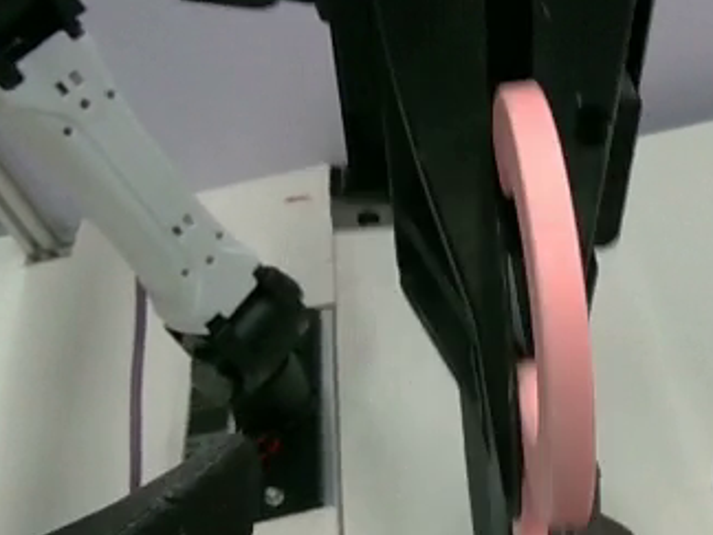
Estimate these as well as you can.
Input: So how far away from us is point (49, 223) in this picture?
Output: 908 mm
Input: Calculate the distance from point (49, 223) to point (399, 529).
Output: 494 mm
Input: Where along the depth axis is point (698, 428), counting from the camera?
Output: 599 mm
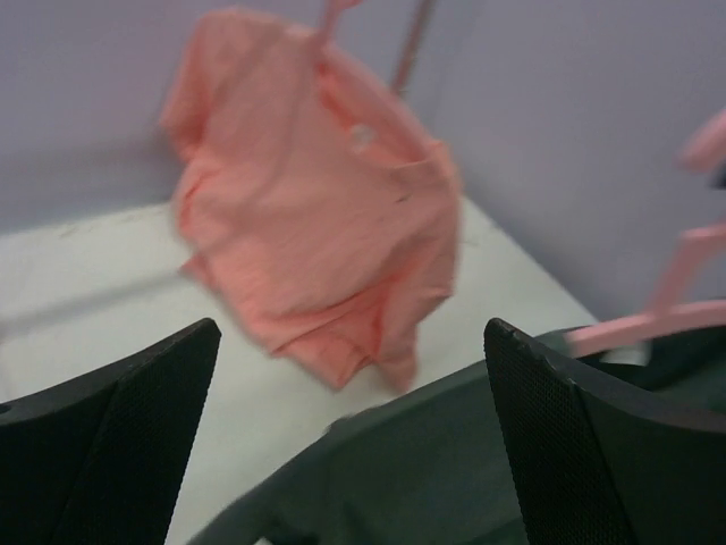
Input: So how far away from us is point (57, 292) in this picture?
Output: 519 mm
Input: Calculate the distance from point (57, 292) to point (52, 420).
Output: 551 mm
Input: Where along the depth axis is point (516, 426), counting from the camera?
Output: 116 mm
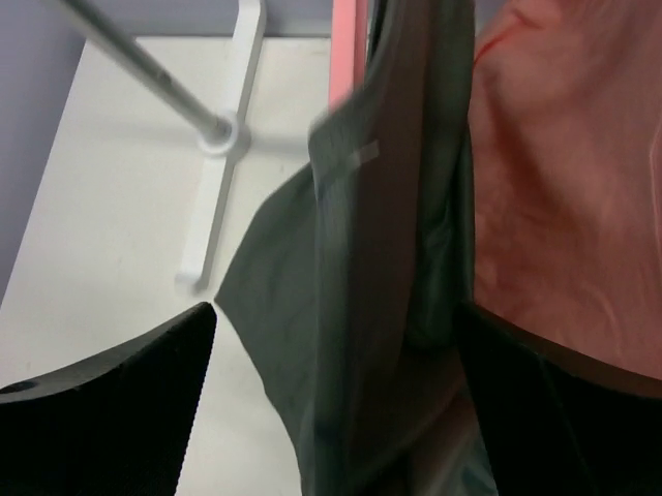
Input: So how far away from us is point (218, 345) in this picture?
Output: 448 mm
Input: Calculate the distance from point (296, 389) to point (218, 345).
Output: 102 mm
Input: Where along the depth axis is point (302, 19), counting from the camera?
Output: 501 mm
